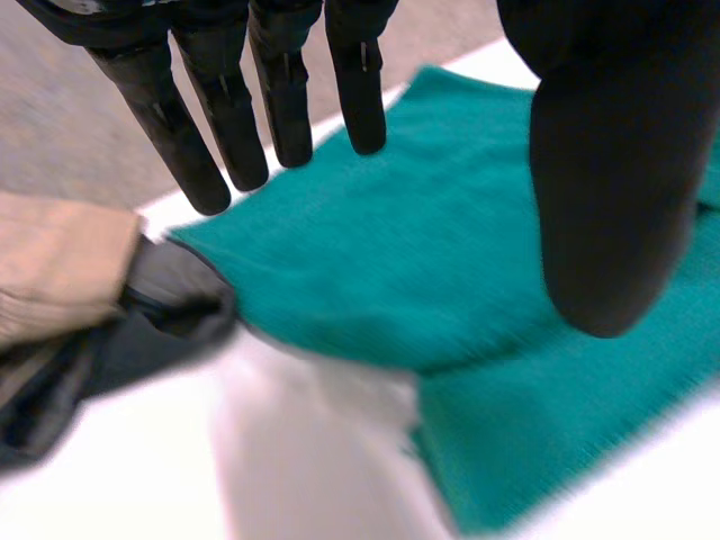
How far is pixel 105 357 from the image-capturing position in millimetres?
263

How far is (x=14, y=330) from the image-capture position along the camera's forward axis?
0.239m

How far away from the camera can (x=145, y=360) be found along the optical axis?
0.262 metres

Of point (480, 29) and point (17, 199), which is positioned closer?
point (17, 199)

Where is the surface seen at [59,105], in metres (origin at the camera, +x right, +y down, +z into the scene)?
(-0.381, -0.213, 0.552)

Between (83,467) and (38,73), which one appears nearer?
(83,467)

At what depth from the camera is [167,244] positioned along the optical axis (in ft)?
0.952

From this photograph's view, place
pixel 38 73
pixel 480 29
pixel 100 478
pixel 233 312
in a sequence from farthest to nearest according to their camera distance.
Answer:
pixel 480 29
pixel 38 73
pixel 233 312
pixel 100 478

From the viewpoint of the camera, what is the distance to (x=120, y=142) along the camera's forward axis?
599 mm

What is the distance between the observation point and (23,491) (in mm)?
226

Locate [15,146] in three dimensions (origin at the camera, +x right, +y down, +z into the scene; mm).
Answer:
(-431, -158, 545)

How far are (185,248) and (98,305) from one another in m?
0.060

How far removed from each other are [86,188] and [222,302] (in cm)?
45.1

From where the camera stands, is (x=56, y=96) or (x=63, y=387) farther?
(x=56, y=96)

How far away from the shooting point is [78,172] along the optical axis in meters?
0.587

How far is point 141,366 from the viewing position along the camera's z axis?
10.38 inches

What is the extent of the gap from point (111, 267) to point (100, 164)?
1.352 ft

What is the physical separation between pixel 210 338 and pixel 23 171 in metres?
0.476

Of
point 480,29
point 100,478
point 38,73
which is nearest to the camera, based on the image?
point 100,478

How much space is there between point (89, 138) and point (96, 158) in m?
0.025

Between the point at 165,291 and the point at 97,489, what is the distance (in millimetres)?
114

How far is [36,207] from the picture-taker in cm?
28.4

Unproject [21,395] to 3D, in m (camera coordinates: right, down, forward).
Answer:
(-0.192, 0.069, 0.248)
